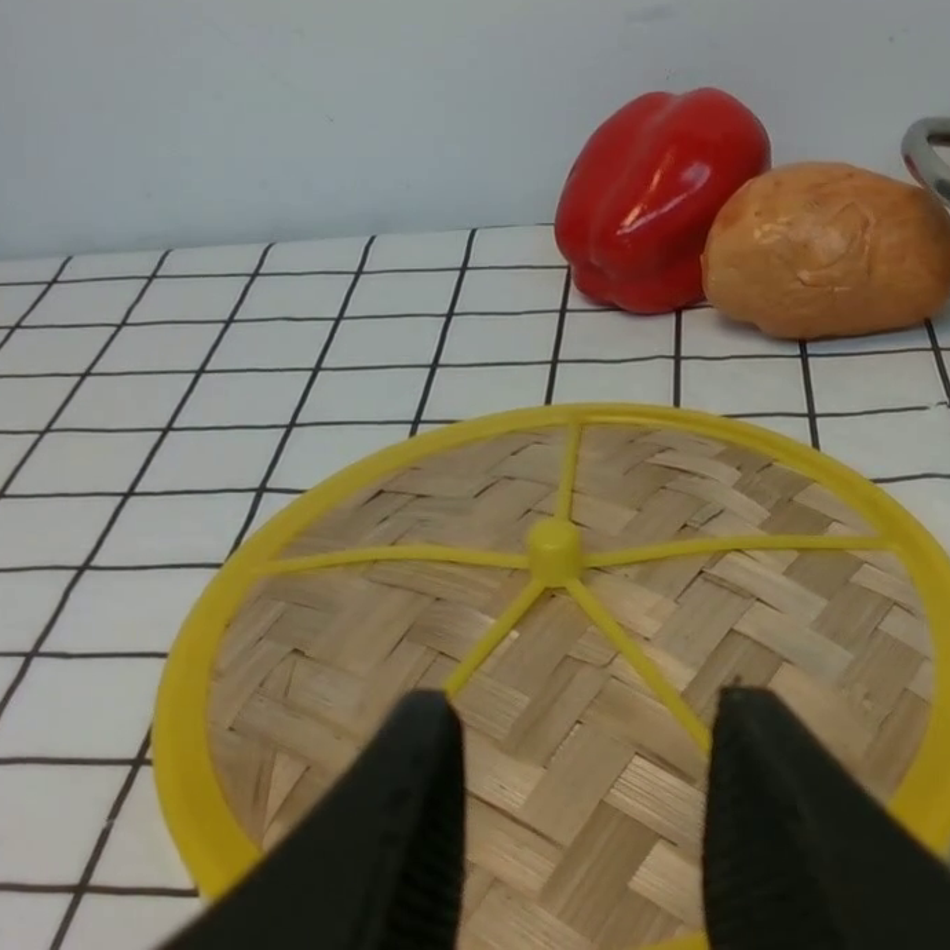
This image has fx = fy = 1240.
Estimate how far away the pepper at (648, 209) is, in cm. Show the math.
Physical size: about 9.0 cm
Edges: (602, 303), (709, 89)
Size in the image = sqrt((709 - 602)^2 + (303 - 89)^2) = 239 px
Distance = focal length * physical size / size in the image = 1240 * 9.0 / 239 = 46.7 cm
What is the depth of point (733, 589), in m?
0.336
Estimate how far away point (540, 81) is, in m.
0.523
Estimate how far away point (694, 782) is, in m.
0.289
